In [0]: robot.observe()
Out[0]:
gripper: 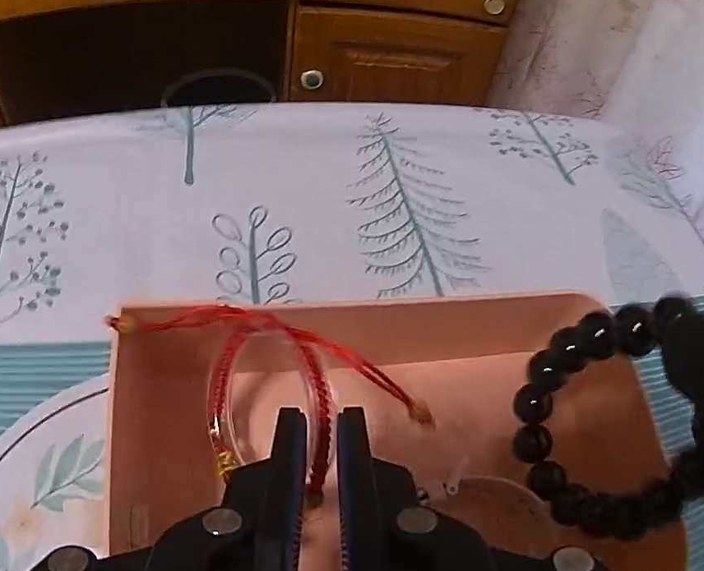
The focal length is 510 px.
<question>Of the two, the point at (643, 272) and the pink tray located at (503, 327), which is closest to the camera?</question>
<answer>Looks like the pink tray located at (503, 327).</answer>
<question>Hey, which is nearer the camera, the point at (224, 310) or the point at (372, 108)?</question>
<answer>The point at (224, 310) is nearer.</answer>
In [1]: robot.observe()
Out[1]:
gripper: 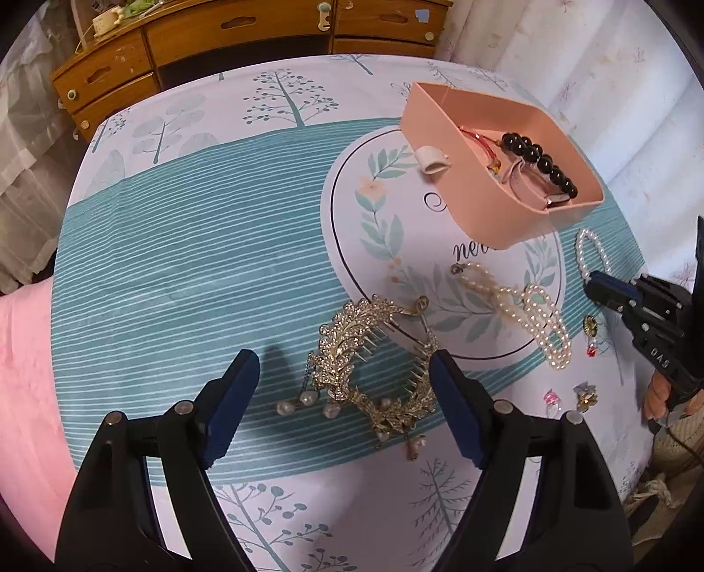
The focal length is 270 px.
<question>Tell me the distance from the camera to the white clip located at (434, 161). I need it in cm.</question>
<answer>Close to 15.5 centimeters.</answer>
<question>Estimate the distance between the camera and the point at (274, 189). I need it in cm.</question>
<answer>Maybe 17.1 centimeters.</answer>
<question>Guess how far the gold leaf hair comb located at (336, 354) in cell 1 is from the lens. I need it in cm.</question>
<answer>13.2 centimeters, roughly.</answer>
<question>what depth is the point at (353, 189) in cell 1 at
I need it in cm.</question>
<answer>Roughly 17.6 centimeters.</answer>
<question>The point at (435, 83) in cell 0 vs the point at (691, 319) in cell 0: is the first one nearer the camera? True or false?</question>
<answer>false</answer>
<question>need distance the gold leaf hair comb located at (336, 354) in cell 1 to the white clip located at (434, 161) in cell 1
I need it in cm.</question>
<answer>Roughly 13.1 centimeters in a straight line.</answer>
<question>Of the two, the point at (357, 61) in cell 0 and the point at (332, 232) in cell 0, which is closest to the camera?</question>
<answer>It's the point at (332, 232) in cell 0.</answer>
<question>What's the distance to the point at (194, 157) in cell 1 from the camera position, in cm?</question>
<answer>Close to 17.7 centimeters.</answer>
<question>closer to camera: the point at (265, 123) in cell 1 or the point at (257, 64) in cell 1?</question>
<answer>Looks like the point at (265, 123) in cell 1.</answer>
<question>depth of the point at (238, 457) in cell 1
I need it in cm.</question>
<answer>Maybe 11.0 centimeters.</answer>
